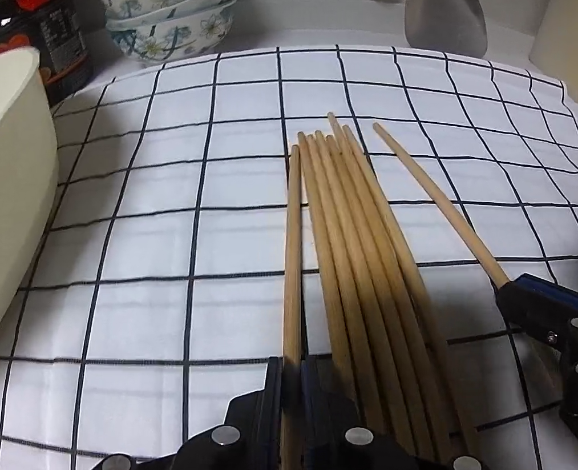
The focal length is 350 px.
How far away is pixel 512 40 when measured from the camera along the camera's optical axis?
0.351 metres

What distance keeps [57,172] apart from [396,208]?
0.650 ft

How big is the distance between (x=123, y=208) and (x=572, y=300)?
0.706ft

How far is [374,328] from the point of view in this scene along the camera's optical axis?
5.12 inches

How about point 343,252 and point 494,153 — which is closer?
point 343,252

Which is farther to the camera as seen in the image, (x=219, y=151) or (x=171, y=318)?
(x=219, y=151)

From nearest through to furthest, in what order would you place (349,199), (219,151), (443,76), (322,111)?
(349,199) → (219,151) → (322,111) → (443,76)

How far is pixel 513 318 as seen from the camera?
12.6 cm

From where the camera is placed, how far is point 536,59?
0.354 m

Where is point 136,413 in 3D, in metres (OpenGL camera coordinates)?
(-0.058, -0.065, -0.111)

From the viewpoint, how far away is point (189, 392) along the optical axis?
0.386ft

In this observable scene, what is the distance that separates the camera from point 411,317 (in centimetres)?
13.3

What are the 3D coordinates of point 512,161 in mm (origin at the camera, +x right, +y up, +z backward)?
(154, 56, -205)

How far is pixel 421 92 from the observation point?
24.1cm

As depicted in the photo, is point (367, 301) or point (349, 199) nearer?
point (367, 301)

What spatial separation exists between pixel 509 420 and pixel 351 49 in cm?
26.9

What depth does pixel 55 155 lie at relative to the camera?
0.170 m

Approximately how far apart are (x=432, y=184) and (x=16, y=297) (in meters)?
0.232

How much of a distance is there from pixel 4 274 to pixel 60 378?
2.15 inches

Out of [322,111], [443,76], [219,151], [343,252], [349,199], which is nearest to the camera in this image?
[343,252]

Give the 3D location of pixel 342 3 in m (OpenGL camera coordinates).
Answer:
(0.057, 0.259, -0.324)

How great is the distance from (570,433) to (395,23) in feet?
1.335

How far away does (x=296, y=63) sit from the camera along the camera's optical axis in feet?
0.800
